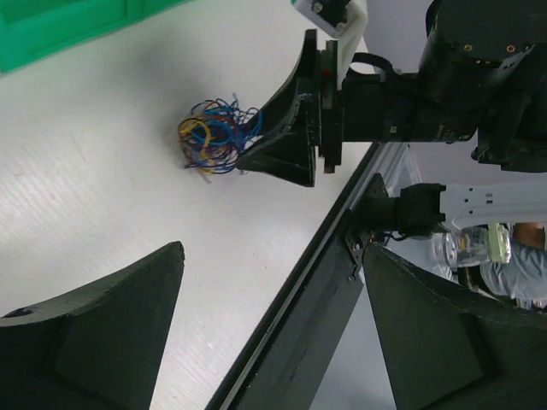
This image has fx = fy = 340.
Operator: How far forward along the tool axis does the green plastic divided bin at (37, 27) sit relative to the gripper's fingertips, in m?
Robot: 0.146 m or so.
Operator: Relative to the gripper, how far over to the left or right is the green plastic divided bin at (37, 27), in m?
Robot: That's 0.153 m left.
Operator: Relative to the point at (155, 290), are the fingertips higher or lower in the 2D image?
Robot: The fingertips are higher in the 2D image.
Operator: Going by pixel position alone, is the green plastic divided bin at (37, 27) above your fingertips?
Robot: Yes.
